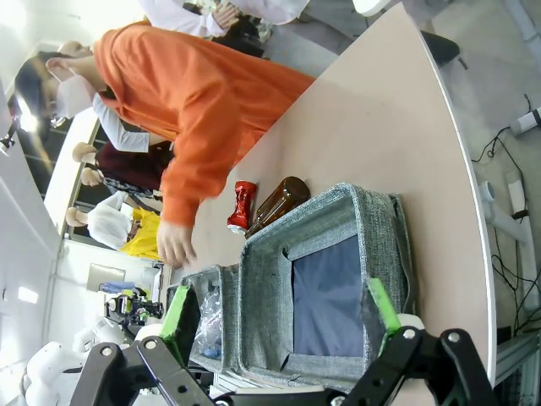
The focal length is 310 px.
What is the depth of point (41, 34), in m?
3.776
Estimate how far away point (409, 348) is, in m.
0.089
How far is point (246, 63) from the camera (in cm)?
70.5
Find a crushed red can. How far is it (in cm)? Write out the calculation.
Location: (245, 189)
Opposite edges: (235, 233), (247, 181)
Apparent size = √((247 − 235)² + (233 − 181)²) = 53 px
Real size ≈ 12.8 cm
Depth = focal length × real size ÷ apparent size = 310 × 12.8 ÷ 53 = 74.9 cm
